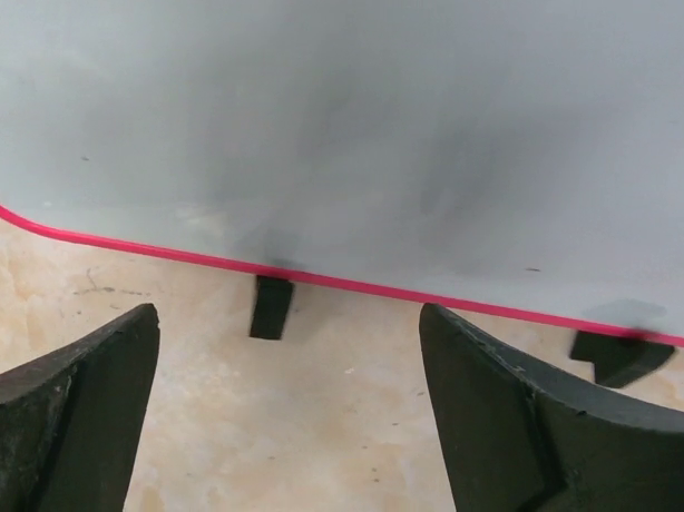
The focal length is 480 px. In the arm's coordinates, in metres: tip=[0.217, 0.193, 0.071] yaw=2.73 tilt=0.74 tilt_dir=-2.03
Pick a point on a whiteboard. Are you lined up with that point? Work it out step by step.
Whiteboard: pixel (228, 155)
Going straight down, the gripper lands at: (287, 279)
Offset right in the picture ≈ -0.024 m
Offset up in the picture ≈ 0.052 m
Picture right, in the arm's axes = (cos(yaw), sin(yaw)) = (cos(2.73), sin(2.73)) = (-0.916, 0.400)
Picture up, in the arm's axes = (-sin(yaw), cos(yaw)) = (-0.400, -0.916)
Move = offset right × picture right + offset up × picture up = -0.024 × (-0.916, 0.400) + 0.052 × (-0.400, -0.916) = (0.001, -0.057) m
Target = tip + move = (0.217, 0.193) + (0.001, -0.057) = (0.218, 0.136) m
Length of the move = √(0.001² + (-0.057)²) = 0.057 m
Lined up (within 0.02 m)? 0.057 ≥ 0.02, so no
